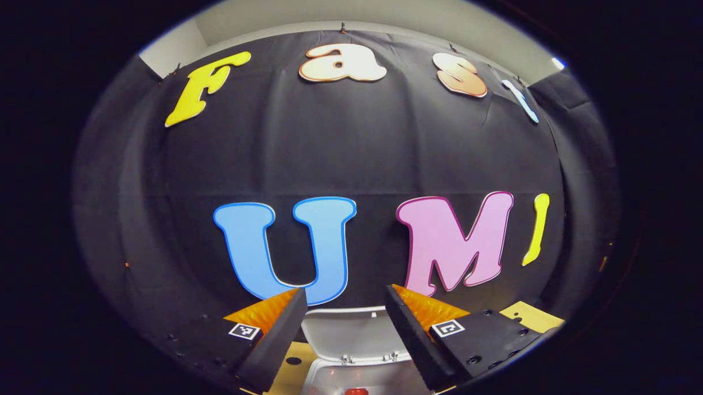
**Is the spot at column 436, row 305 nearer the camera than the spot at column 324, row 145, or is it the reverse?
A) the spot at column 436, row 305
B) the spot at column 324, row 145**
A

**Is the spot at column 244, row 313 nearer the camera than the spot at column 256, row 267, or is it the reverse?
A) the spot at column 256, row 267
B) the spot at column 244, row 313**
B

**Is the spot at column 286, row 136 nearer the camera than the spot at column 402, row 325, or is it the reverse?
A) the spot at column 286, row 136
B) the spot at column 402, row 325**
B

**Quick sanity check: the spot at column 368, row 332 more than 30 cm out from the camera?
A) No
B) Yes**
A

